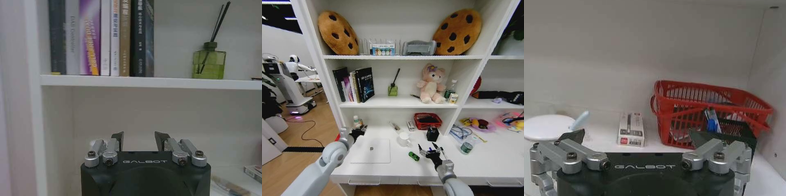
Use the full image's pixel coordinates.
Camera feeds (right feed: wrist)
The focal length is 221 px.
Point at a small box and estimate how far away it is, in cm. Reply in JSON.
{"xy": [631, 128], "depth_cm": 50.4}
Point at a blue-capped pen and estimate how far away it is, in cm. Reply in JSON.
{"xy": [710, 120], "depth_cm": 32.4}
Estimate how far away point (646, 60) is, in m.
0.608
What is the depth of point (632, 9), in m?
0.578
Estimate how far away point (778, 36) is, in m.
0.477
